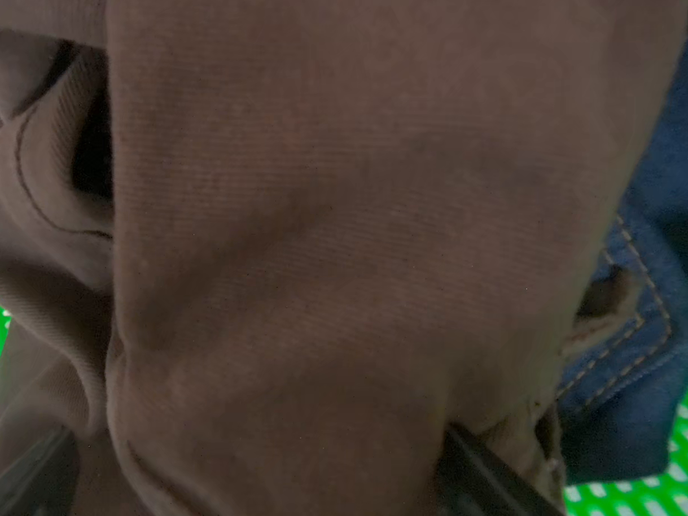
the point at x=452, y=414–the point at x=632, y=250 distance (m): 0.081
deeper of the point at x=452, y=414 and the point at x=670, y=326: point at x=670, y=326
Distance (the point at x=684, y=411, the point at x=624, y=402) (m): 0.024
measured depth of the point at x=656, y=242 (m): 0.133
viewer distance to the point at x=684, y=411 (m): 0.141
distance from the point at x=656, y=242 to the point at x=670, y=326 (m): 0.022
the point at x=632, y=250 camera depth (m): 0.132
